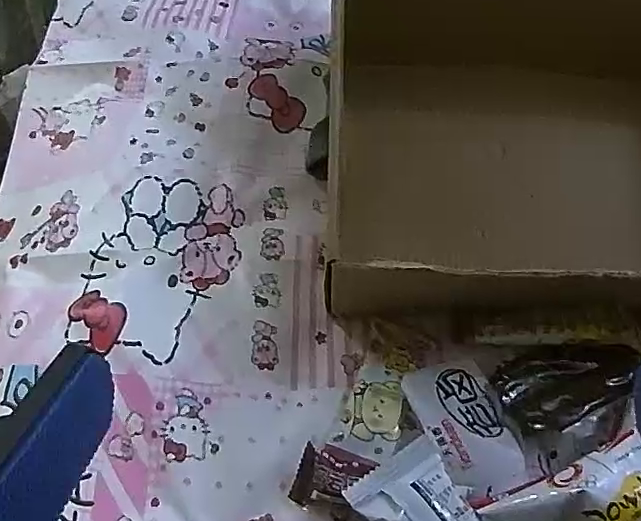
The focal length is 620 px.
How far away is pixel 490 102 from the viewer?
39.0 cm

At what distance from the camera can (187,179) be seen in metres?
0.398

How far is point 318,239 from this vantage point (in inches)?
14.68

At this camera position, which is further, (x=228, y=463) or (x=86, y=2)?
(x=86, y=2)

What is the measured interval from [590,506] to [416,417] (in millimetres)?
95

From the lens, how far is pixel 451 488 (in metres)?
0.249

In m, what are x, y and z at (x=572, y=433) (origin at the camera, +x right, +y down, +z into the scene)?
(0.121, 0.088, 0.277)

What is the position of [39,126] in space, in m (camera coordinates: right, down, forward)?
(-0.229, -0.101, 0.454)

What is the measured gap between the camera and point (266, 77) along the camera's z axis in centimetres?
46.1

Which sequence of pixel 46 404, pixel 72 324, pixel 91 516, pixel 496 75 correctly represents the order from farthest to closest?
1. pixel 496 75
2. pixel 72 324
3. pixel 91 516
4. pixel 46 404

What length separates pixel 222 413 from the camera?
0.988 ft

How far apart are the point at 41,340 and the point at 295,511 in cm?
17.1

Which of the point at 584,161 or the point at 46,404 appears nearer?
the point at 46,404

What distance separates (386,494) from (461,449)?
0.151 feet

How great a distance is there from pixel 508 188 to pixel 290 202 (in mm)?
138

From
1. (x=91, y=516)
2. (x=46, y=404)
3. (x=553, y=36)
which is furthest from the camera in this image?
(x=553, y=36)

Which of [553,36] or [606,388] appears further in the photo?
[553,36]

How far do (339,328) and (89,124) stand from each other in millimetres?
254

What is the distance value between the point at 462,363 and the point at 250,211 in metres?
0.163

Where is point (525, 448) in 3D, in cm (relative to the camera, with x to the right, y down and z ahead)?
(9.5, 9.2, 27.3)

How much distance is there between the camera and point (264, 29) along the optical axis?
0.505 meters

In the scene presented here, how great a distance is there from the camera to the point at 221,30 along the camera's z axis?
1.640 feet

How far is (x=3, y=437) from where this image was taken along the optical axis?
8.3 centimetres
